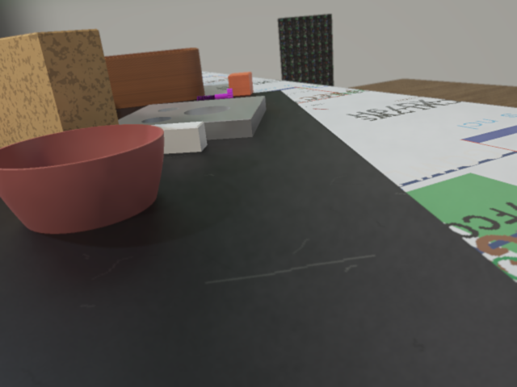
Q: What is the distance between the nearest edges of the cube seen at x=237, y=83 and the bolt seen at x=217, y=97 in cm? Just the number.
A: 3.8
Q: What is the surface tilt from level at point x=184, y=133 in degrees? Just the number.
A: 90
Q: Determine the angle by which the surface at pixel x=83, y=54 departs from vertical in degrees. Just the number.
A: 0
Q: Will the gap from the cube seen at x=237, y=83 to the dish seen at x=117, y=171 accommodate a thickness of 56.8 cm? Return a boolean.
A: False
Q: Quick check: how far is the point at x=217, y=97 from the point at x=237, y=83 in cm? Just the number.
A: 5.2
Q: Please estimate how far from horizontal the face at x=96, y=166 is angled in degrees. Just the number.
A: 83
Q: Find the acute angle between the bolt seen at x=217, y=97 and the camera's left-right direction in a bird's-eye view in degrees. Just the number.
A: 1
